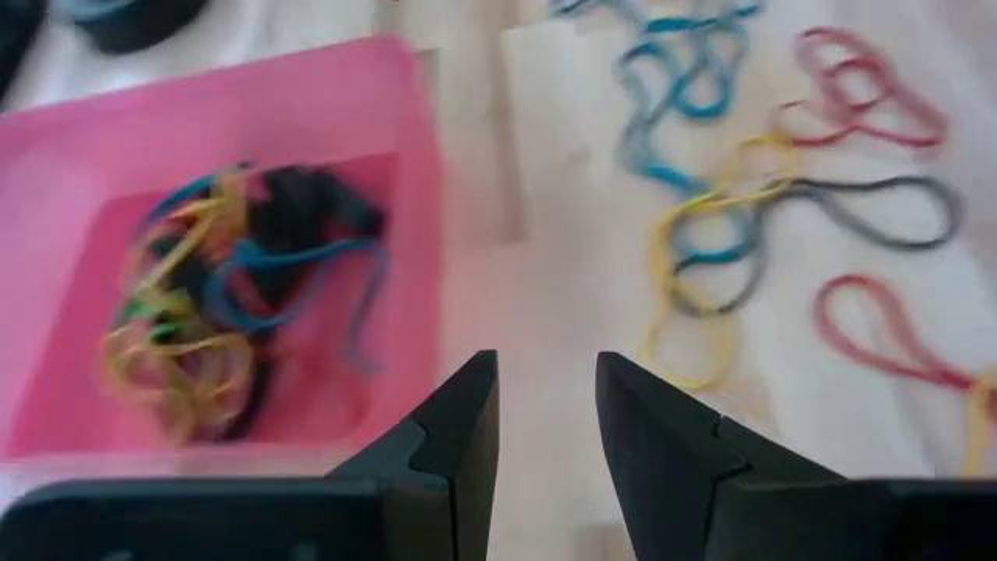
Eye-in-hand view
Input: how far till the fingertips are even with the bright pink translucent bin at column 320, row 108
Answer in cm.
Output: 19.0
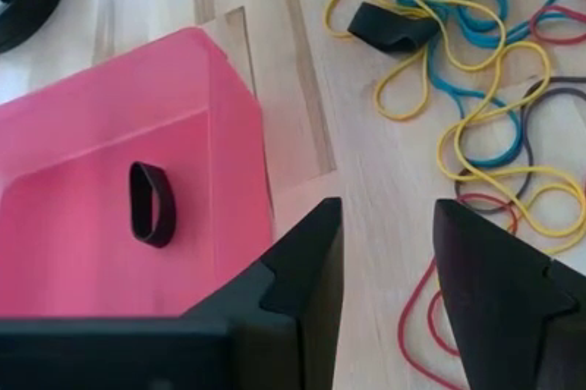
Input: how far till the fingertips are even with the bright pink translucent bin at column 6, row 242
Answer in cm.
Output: 20.2
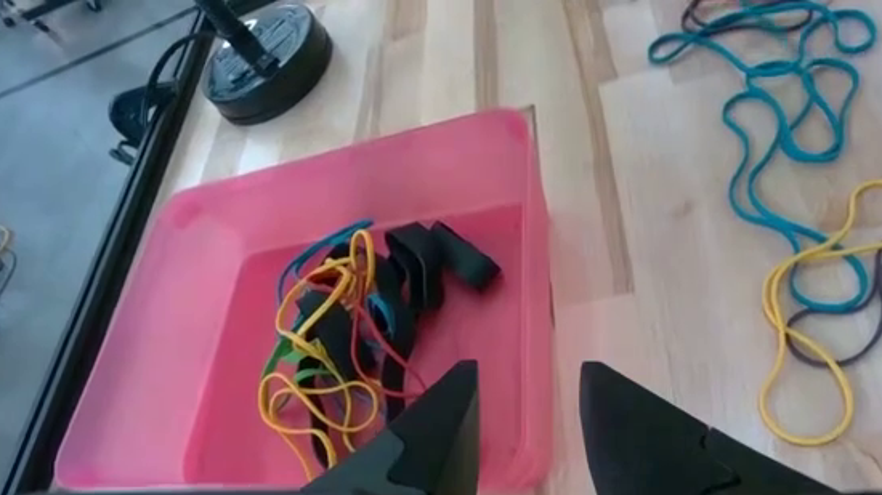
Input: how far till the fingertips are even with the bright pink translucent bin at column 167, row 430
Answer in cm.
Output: 16.8
